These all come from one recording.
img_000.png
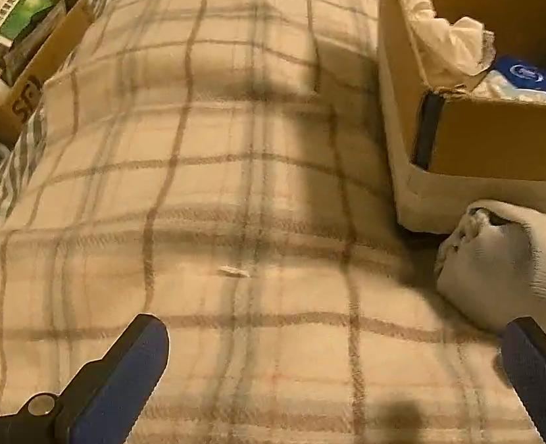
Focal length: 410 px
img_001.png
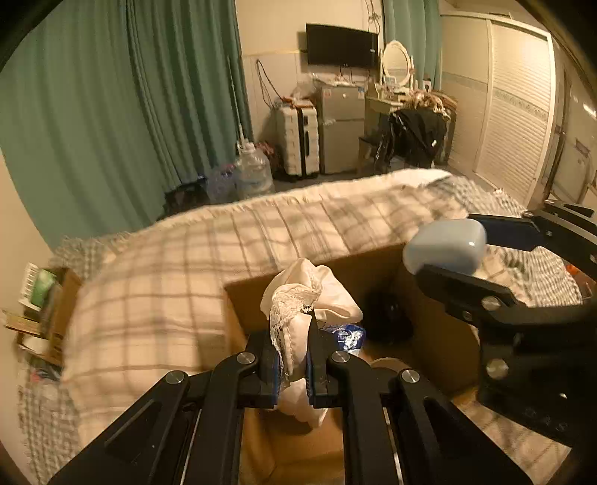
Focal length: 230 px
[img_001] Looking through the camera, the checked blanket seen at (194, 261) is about 13 in away.
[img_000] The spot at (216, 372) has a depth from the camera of 6 in.
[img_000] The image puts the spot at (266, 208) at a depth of 8 in.
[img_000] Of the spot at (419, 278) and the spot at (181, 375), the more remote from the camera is the spot at (419, 278).
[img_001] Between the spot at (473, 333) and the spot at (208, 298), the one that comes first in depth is the spot at (473, 333).
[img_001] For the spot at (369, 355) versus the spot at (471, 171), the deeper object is the spot at (471, 171).
